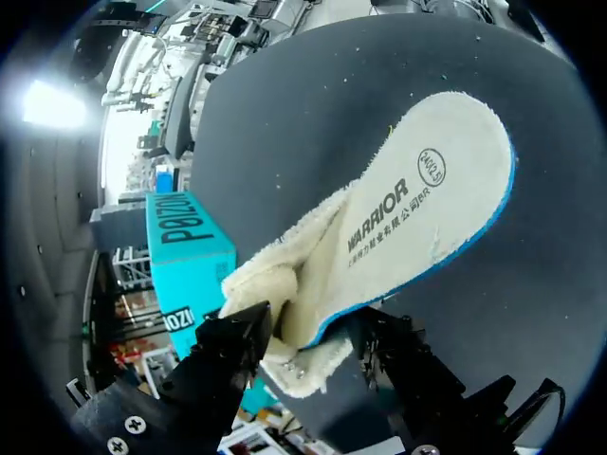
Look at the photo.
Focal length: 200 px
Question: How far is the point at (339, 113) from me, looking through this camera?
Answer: 16.7 cm

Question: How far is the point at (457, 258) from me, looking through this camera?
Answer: 11.3 cm

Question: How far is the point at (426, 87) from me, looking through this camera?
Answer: 10.6 cm

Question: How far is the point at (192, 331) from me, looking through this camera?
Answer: 32.1 cm

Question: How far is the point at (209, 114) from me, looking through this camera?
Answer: 43.1 cm

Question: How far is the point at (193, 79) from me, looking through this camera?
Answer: 73.7 cm

